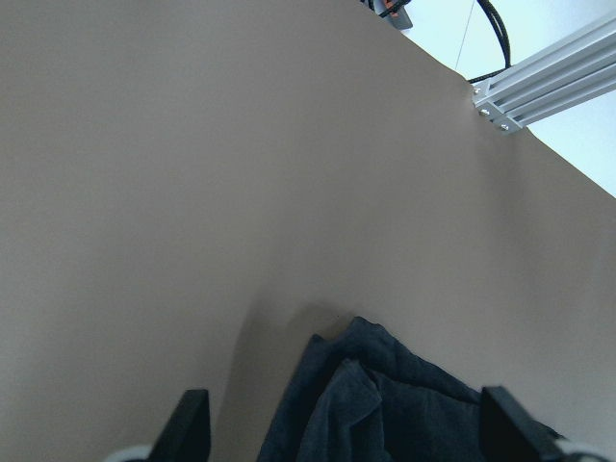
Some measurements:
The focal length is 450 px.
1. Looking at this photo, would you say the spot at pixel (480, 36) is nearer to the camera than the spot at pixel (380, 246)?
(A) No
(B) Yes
A
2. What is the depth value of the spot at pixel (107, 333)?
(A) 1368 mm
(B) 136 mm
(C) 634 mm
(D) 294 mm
D
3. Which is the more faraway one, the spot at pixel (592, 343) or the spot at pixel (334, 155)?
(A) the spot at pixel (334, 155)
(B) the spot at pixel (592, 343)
B
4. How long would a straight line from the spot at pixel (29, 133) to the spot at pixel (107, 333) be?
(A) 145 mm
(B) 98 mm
A
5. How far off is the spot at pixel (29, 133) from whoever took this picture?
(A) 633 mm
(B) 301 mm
B
